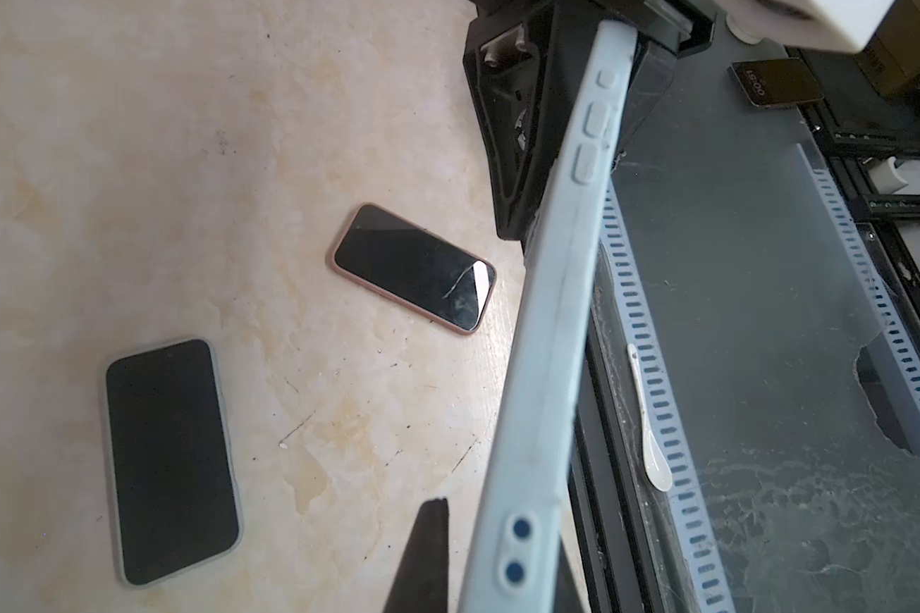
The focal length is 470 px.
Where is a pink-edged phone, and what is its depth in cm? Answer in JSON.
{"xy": [413, 270], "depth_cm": 45.1}
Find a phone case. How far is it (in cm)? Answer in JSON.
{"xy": [548, 368], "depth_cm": 7.0}
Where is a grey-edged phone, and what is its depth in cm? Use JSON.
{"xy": [171, 461], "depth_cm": 34.5}
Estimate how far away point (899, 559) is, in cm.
46.2
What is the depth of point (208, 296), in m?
0.40
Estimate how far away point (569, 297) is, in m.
0.08
